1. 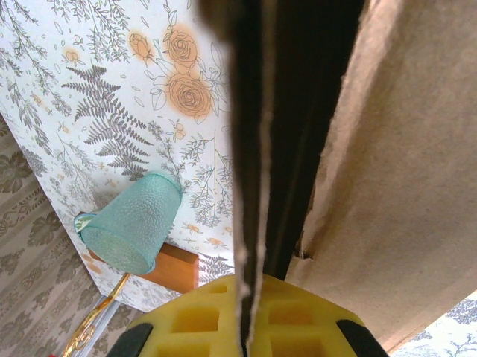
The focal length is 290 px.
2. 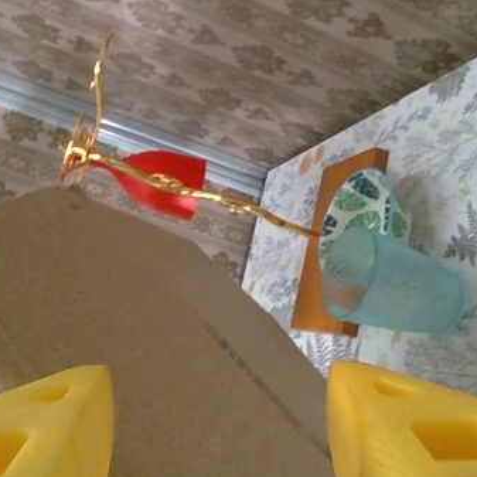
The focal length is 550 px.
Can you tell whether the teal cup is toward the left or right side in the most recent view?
right
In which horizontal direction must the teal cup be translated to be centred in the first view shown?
right
